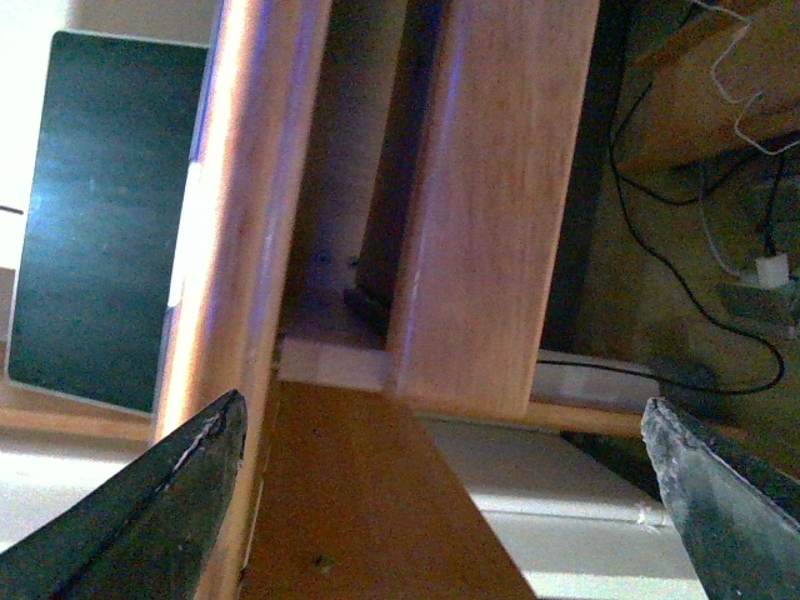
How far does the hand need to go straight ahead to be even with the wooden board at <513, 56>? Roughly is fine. 8cm ahead.
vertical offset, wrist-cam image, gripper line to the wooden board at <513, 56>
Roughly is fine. About 6cm up.
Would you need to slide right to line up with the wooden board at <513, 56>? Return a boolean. True
